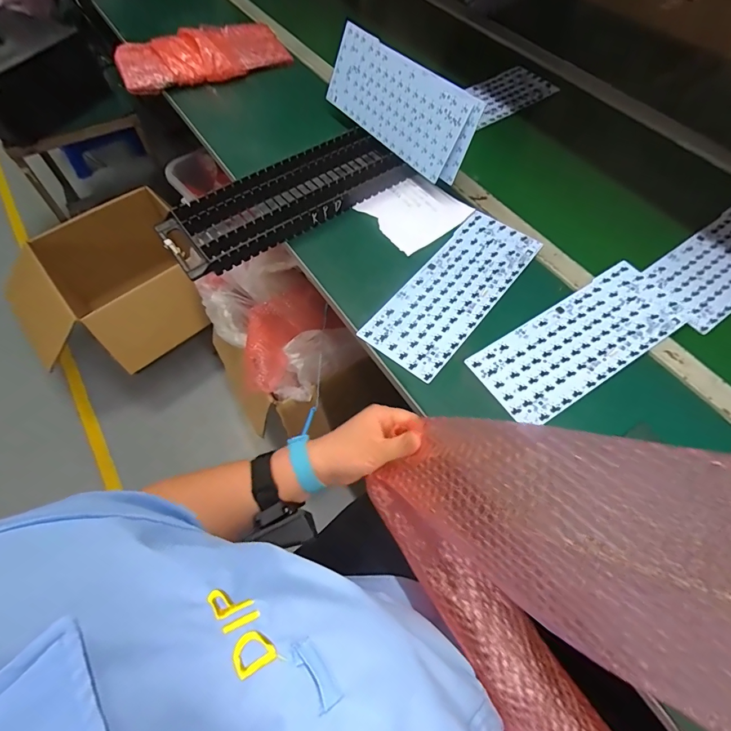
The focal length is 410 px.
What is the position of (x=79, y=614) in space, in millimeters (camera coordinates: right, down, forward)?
(-130, 113, 184)

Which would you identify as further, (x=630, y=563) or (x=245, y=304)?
(x=245, y=304)

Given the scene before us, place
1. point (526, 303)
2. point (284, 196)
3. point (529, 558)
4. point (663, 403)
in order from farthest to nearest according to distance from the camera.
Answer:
1. point (284, 196)
2. point (526, 303)
3. point (663, 403)
4. point (529, 558)

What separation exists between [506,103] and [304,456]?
32.83 inches

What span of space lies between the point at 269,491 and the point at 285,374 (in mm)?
527

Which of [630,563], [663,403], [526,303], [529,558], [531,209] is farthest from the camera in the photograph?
[531,209]

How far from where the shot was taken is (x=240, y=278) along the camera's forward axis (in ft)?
3.152

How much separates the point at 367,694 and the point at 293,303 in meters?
0.902

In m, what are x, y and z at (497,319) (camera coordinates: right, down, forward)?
(0.183, -0.064, 0.563)

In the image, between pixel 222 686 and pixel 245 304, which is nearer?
pixel 222 686

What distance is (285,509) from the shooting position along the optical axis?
410 mm

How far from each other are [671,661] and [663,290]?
0.517 m

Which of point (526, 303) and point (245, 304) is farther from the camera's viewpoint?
point (245, 304)

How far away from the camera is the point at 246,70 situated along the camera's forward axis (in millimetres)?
883

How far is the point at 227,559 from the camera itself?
0.258 metres

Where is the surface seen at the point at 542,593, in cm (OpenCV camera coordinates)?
(12.7, 16.4, 29.2)

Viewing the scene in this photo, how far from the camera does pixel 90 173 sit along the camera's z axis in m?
1.910

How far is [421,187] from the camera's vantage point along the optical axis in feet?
2.301

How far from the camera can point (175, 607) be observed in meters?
0.207

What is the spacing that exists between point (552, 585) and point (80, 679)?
0.906ft

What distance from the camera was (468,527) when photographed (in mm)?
337

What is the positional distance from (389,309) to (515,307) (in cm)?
17.7

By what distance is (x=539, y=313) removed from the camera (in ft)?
1.859
